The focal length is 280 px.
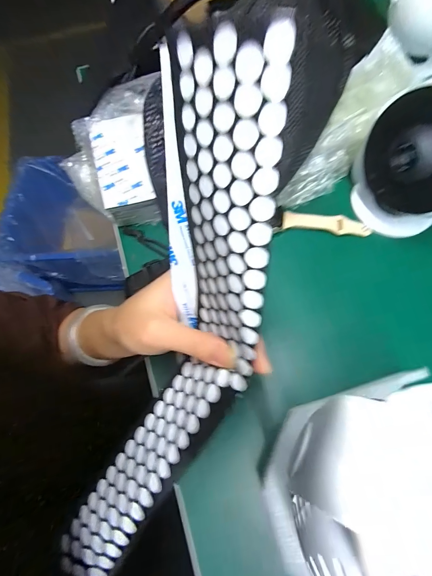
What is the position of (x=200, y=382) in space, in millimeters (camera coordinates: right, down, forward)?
(-9, 58, 172)

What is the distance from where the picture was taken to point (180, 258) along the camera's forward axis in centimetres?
16.6

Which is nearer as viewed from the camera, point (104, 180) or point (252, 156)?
point (252, 156)

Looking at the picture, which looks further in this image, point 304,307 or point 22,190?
point 22,190

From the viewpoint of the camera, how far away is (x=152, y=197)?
278mm

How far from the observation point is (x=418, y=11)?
0.310m

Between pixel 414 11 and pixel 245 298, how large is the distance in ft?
1.441

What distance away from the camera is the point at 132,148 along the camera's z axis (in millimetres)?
303

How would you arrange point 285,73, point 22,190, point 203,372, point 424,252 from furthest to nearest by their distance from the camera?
point 22,190 > point 424,252 > point 203,372 > point 285,73

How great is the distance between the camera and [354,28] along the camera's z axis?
0.248 m

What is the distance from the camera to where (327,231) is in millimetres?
283

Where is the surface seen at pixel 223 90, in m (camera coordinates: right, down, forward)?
(0.003, -0.072, 0.099)

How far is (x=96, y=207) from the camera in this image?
1.037ft

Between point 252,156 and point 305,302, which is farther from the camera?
point 305,302

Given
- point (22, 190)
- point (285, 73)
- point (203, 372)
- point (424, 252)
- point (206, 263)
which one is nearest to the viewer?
point (285, 73)

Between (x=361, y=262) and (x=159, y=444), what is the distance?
0.801 ft

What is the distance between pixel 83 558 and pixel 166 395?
11.0 cm

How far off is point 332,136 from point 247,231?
0.712 feet

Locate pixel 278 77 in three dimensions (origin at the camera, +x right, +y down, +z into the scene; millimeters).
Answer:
(21, -71, 91)

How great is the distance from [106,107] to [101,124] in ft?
0.068

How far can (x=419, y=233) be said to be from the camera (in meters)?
0.278

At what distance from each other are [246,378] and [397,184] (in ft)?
0.733

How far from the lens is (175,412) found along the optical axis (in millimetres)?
177
